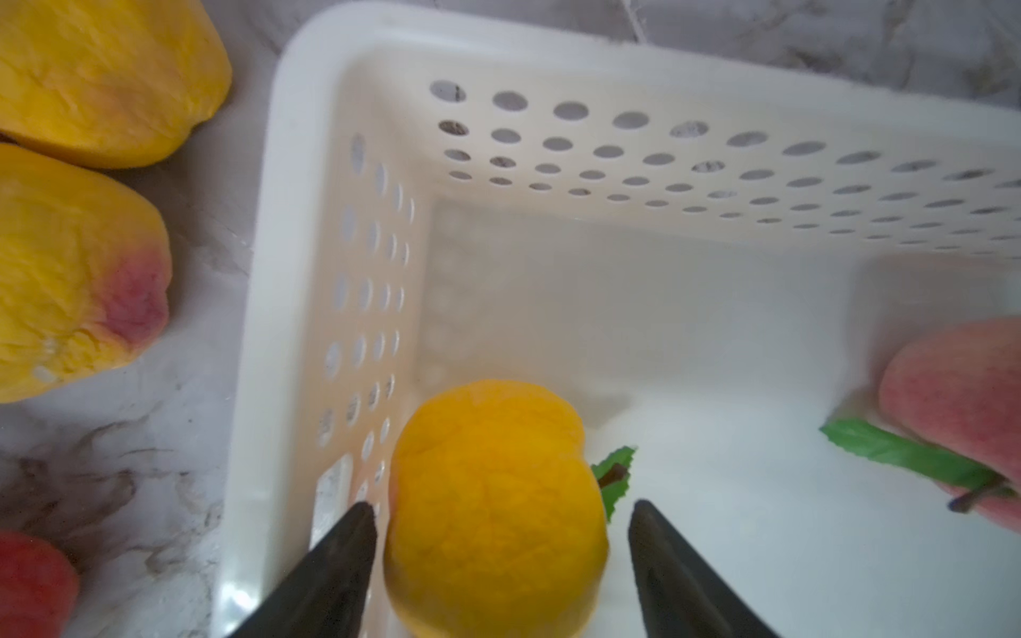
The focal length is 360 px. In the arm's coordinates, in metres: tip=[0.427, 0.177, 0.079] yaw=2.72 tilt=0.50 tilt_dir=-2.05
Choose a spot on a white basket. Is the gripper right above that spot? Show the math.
White basket: at (824, 200)
Going straight down, the gripper lands at: (505, 521)
Offset right in the image ≈ 0.102 m
Offset up in the image ≈ 0.086 m
Image right, in the arm's axes = (cos(yaw), sin(yaw)) = (cos(2.72), sin(2.72)) = (-0.912, 0.409)
Image up, in the arm's axes = (-sin(yaw), cos(yaw)) = (-0.409, -0.912)
Move = offset right * image right + offset up * image up = 0.102 * (-0.912, 0.409) + 0.086 * (-0.409, -0.912) = (-0.128, -0.037) m
New position = tip + move = (0.427, 0.177) + (-0.128, -0.037) = (0.299, 0.140) m
Length of the move = sqrt((-0.128)^2 + (-0.037)^2) = 0.133 m
Lined up (within 0.02 m)? 0.133 >= 0.02, so no
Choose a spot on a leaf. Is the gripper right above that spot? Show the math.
Leaf: at (852, 435)
Going straight down, the gripper lands at: (505, 521)
Offset right in the image ≈ 0.147 m
Offset up in the image ≈ 0.008 m
Image right, in the arm's axes = (cos(yaw), sin(yaw)) = (cos(2.72), sin(2.72)) = (-0.912, 0.409)
Image up, in the arm's axes = (-sin(yaw), cos(yaw)) = (-0.409, -0.912)
Move = offset right * image right + offset up * image up = 0.147 * (-0.912, 0.409) + 0.008 * (-0.409, -0.912) = (-0.137, 0.053) m
New position = tip + move = (0.427, 0.177) + (-0.137, 0.053) = (0.290, 0.230) m
Length of the move = sqrt((-0.137)^2 + 0.053^2) = 0.147 m
Lined up (within 0.02 m)? 0.147 >= 0.02, so no
